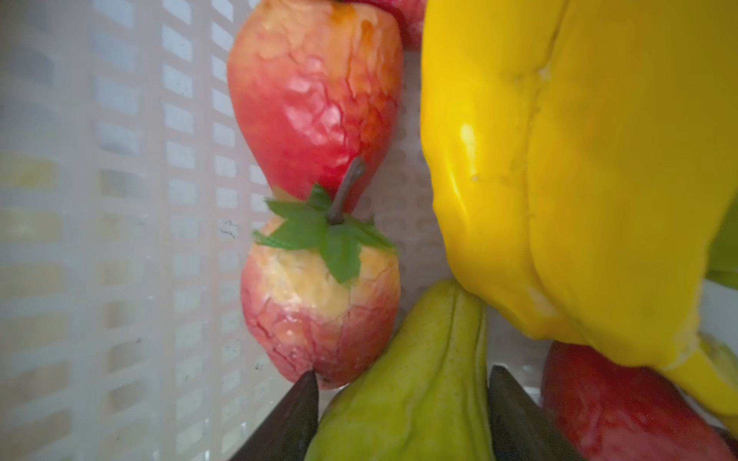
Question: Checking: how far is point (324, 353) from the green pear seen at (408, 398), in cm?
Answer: about 2.9 cm

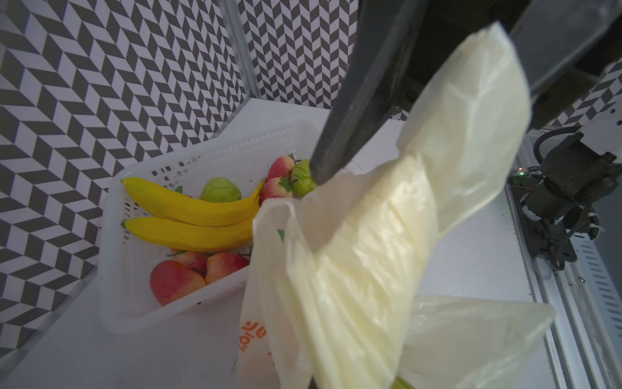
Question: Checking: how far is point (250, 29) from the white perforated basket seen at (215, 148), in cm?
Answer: about 40.2 cm

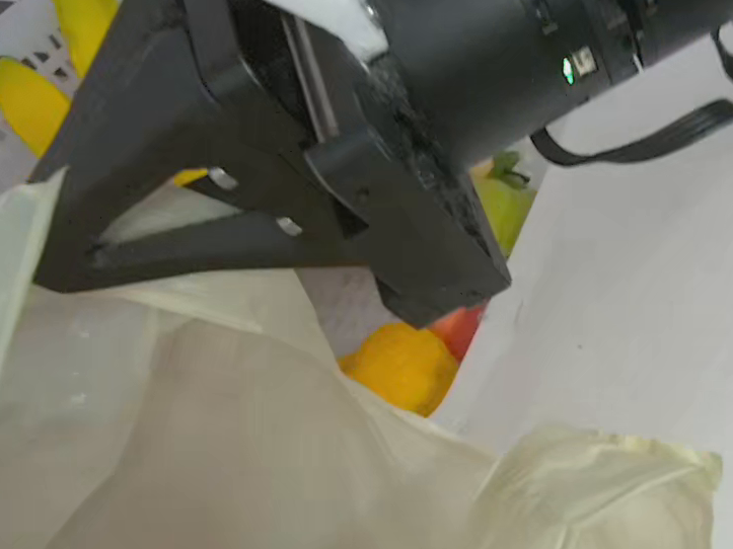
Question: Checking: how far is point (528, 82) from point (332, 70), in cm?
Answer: about 4.4 cm

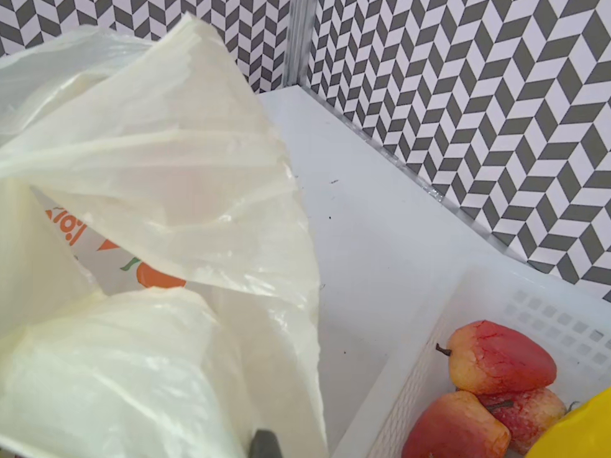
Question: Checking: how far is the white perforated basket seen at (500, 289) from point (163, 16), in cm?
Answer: about 56.2 cm

